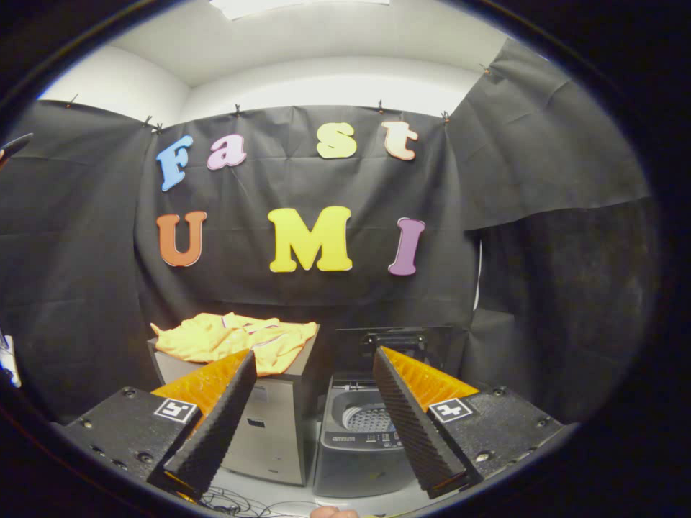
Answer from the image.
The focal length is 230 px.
For this image, determine the depth of the grey box-like cabinet at column 268, row 432.
[A] 0.132 m
[B] 0.388 m
[C] 0.226 m
B
Work out how far the spot at column 325, row 323 is from the camera's viewpoint.
[A] 0.538 m
[B] 1.038 m
B
Work out how far the perforated drum at column 368, row 419 is from the camera's viewpoint.
[A] 0.271 m
[B] 0.865 m
[C] 0.588 m
[D] 0.399 m
C
Can you tell if the crumpled yellow garment at column 236, row 339 is closer to the camera than the spot at column 320, row 164?
[A] Yes
[B] No
A
Is it the spot at column 395, row 281 or the spot at column 262, row 430 that's closer to the camera?
[A] the spot at column 262, row 430
[B] the spot at column 395, row 281
A
